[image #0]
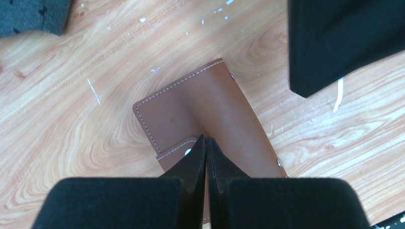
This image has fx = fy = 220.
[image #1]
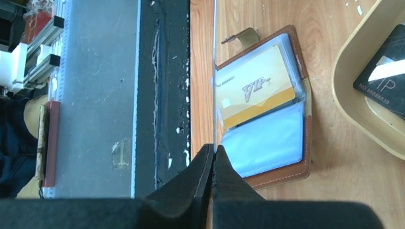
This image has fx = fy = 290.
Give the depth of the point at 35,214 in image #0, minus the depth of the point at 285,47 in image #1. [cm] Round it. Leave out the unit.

-5

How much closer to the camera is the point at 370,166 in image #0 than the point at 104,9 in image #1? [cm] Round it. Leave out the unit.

44

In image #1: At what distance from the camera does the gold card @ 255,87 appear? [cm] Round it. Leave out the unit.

27

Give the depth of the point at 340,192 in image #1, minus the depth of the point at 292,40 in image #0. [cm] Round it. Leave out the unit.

13

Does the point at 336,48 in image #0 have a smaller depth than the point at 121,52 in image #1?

yes

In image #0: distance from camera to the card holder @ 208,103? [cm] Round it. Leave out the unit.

15

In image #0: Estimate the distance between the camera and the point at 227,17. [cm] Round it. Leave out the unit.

17

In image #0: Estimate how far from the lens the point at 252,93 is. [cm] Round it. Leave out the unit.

17

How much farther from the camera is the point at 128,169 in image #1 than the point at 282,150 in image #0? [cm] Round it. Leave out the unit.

27

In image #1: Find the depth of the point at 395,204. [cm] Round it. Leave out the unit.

19

